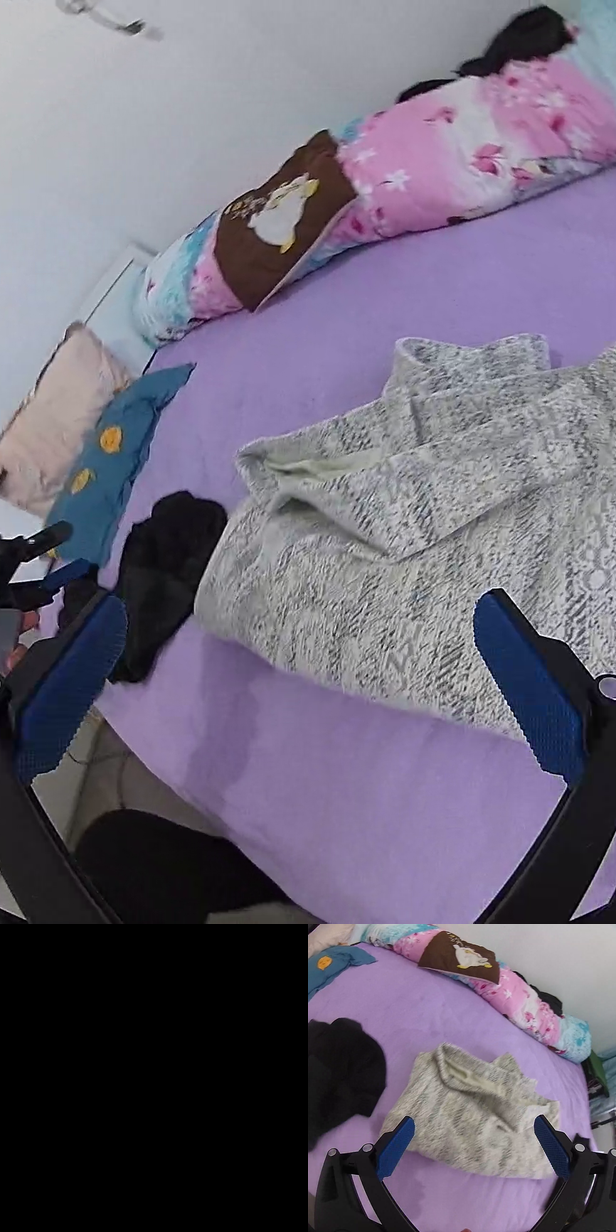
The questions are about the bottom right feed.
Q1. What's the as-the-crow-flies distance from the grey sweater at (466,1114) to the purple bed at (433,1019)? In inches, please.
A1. 14.2 inches

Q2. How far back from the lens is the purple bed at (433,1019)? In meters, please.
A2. 0.500 meters

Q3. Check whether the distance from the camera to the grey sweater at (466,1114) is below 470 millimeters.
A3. yes

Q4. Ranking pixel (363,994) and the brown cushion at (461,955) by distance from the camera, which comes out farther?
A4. the brown cushion at (461,955)

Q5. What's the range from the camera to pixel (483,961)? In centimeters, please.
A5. 59.8 centimeters

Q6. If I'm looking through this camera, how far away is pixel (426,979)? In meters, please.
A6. 0.588 meters

